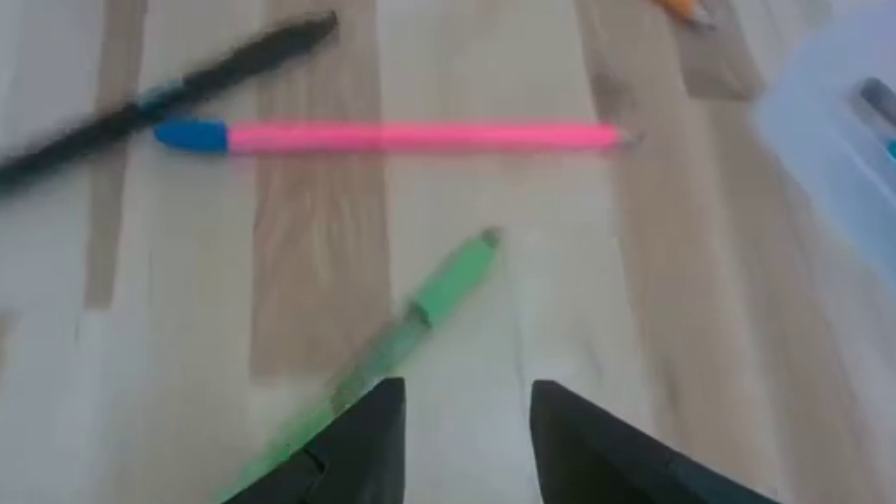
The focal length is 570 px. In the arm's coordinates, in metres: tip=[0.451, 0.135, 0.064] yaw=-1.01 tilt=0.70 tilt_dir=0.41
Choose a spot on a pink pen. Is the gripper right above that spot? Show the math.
Pink pen: pixel (192, 135)
Where the gripper would land: (419, 439)
Gap right in the picture ≈ -0.080 m
Gap up in the picture ≈ 0.100 m
Picture right, in the arm's axes = (cos(yaw), sin(yaw)) = (cos(-1.01), sin(-1.01)) = (0.532, -0.847)
Picture up, in the arm's axes = (-sin(yaw), cos(yaw)) = (0.847, 0.532)
Move = gap right × picture right + gap up × picture up = -0.080 × (0.532, -0.847) + 0.100 × (0.847, 0.532) = (0.042, 0.121) m
New position = tip + move = (0.451, 0.135) + (0.042, 0.121) = (0.493, 0.256) m
Length of the move = √(0.042² + 0.121²) = 0.128 m
Lined up (within 0.02 m)? 0.128 ≥ 0.02, so no
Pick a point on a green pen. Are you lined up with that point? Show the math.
Green pen: pixel (462, 271)
Where the gripper would land: (419, 439)
Gap right in the picture ≈ 0.013 m
Gap up in the picture ≈ 0.055 m
Picture right, in the arm's axes = (cos(yaw), sin(yaw)) = (cos(-1.01), sin(-1.01)) = (0.532, -0.847)
Picture up, in the arm's axes = (-sin(yaw), cos(yaw)) = (0.847, 0.532)
Move = gap right × picture right + gap up × picture up = 0.013 × (0.532, -0.847) + 0.055 × (0.847, 0.532) = (0.054, 0.018) m
New position = tip + move = (0.451, 0.135) + (0.054, 0.018) = (0.505, 0.153) m
Length of the move = √(0.054² + 0.018²) = 0.057 m
Lined up (within 0.02 m)? 0.057 ≥ 0.02, so no
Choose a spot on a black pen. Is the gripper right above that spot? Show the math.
Black pen: pixel (293, 39)
Where the gripper would land: (419, 439)
Gap right in the picture ≈ -0.050 m
Gap up in the picture ≈ 0.148 m
Picture right, in the arm's axes = (cos(yaw), sin(yaw)) = (cos(-1.01), sin(-1.01)) = (0.532, -0.847)
Picture up, in the arm's axes = (-sin(yaw), cos(yaw)) = (0.847, 0.532)
Move = gap right × picture right + gap up × picture up = -0.050 × (0.532, -0.847) + 0.148 × (0.847, 0.532) = (0.099, 0.121) m
New position = tip + move = (0.451, 0.135) + (0.099, 0.121) = (0.550, 0.256) m
Length of the move = √(0.099² + 0.121²) = 0.156 m
Lined up (within 0.02 m)? 0.156 ≥ 0.02, so no
